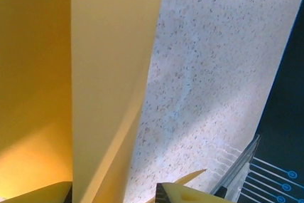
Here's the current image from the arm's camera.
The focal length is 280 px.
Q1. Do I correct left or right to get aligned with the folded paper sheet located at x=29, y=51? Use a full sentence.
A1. For alignment with the folded paper sheet located at x=29, y=51, the direction of travel is left.

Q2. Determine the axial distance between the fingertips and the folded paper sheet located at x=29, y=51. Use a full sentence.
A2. Only counting the approach direction, the folded paper sheet located at x=29, y=51 is forward of the fingertip plane by 1.6 centimetres.

